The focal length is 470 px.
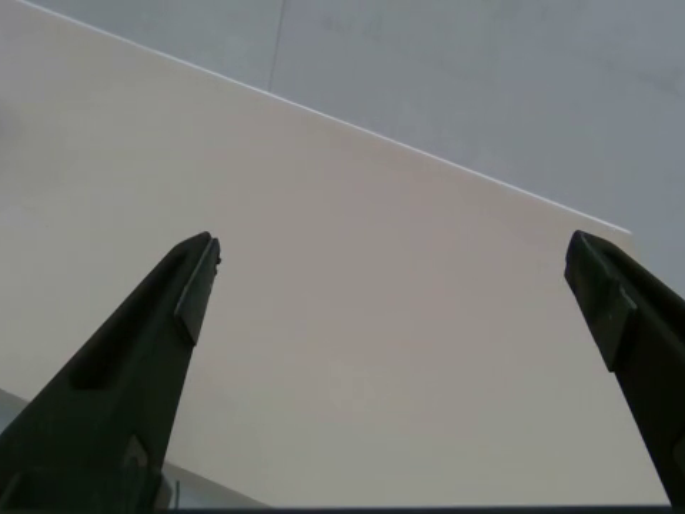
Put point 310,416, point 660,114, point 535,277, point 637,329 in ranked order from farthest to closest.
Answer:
point 660,114
point 535,277
point 310,416
point 637,329

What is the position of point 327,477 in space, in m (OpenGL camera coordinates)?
(-0.009, -0.133, -0.282)

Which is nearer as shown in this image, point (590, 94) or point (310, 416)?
point (310, 416)

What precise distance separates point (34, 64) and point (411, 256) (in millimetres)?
458

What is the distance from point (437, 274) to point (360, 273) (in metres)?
0.072

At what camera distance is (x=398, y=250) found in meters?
0.425

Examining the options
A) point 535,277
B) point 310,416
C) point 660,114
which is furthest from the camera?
point 660,114

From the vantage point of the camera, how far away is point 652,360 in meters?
0.083

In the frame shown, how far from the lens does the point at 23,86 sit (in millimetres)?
487

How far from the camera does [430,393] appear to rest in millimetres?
333

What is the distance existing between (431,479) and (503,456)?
2.19 inches

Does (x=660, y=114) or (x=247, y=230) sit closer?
(x=247, y=230)

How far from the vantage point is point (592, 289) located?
10.5 cm

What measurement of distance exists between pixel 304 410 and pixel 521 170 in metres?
0.519

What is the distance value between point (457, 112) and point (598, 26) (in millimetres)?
202

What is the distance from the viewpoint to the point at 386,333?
0.361 m

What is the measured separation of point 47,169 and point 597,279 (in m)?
0.446

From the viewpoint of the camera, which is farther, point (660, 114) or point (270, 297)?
point (660, 114)

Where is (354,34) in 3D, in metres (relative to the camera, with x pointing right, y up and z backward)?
(0.018, 0.316, -0.663)

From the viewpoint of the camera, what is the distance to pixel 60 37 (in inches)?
22.42

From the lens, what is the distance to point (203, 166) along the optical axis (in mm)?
454

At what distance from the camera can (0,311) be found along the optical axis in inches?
12.38

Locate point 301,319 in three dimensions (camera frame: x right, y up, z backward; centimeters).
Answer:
(-3.0, -4.7, -35.5)
